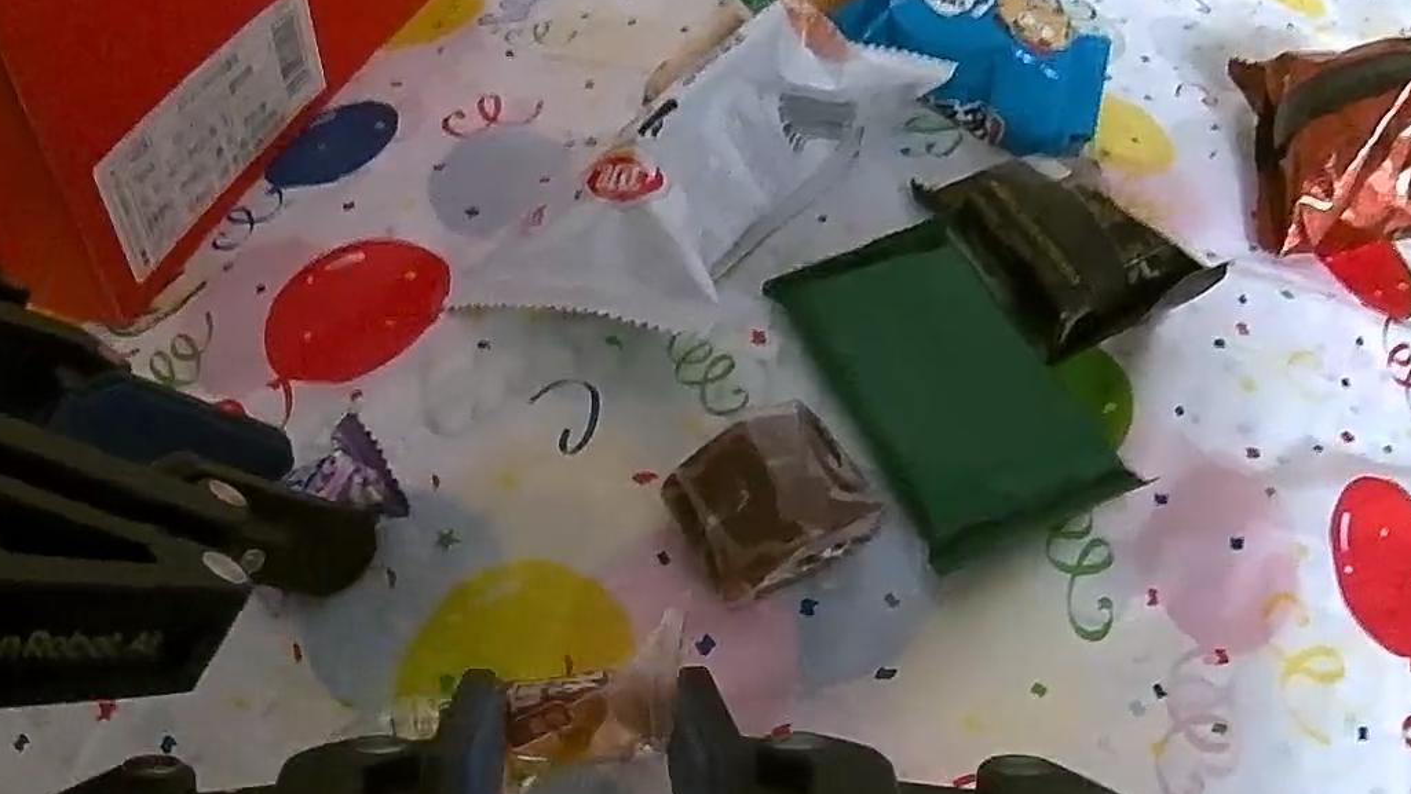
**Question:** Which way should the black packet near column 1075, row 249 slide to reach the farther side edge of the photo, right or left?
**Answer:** left

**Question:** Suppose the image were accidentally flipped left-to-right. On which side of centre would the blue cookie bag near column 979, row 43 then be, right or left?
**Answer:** left

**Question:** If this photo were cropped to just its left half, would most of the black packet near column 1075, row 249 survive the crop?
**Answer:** no

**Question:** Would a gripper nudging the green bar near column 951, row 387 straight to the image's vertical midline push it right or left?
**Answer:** left

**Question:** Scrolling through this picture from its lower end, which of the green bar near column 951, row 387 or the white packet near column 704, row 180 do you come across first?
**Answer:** the green bar

